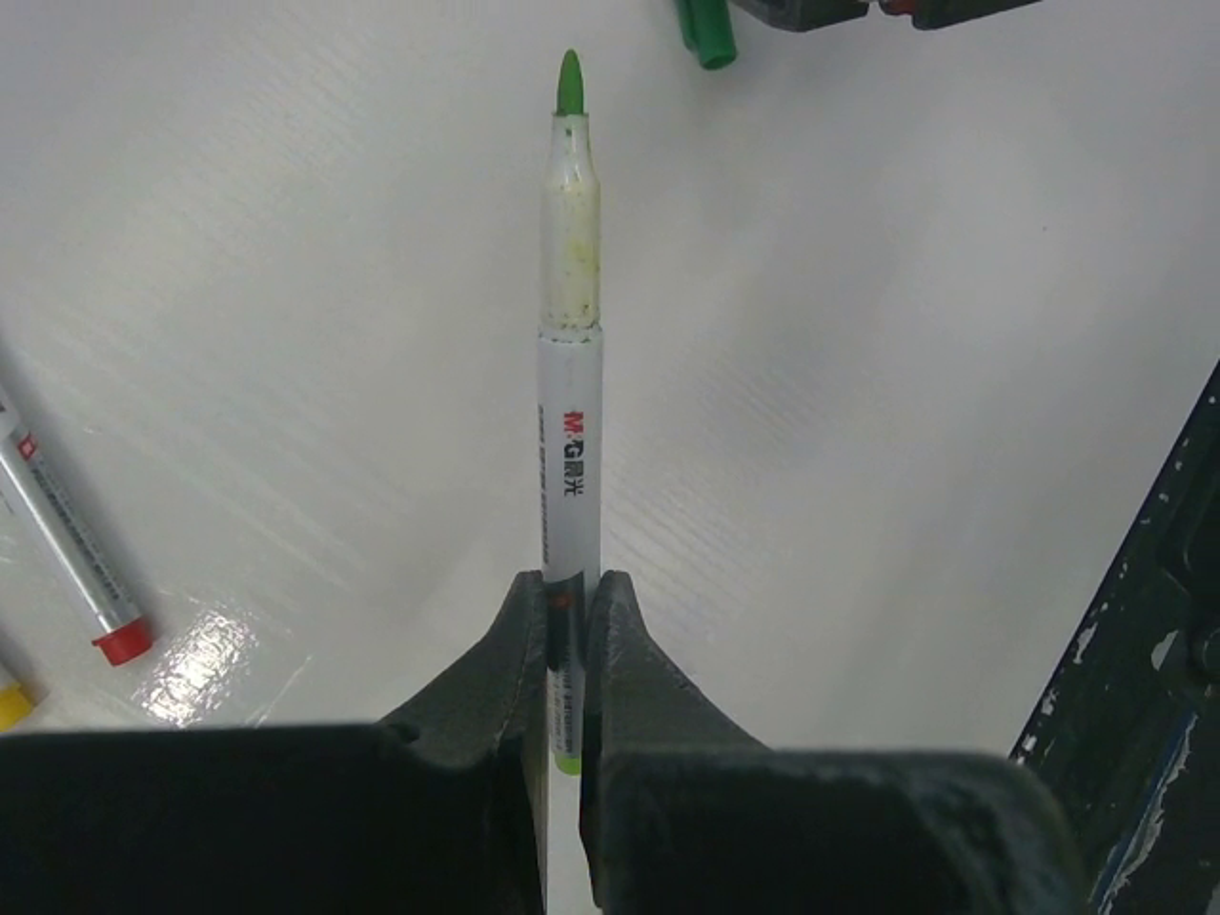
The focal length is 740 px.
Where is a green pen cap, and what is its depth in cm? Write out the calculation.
Pixel: (700, 42)
Edge pixels: (683, 38), (731, 28)
Size in pixels = √((731 − 683)² + (38 − 28)²) = 49 px
True size ≈ 1.4 cm
Distance from the camera = focal length × true size ÷ size in pixels = 740 × 1.4 ÷ 49 = 21.1 cm
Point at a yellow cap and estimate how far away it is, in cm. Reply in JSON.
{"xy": [14, 706], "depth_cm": 15.8}
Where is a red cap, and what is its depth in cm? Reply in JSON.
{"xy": [128, 639], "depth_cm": 16.4}
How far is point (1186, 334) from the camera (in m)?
0.291
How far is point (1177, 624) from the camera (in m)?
0.285
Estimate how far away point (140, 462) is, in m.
0.171
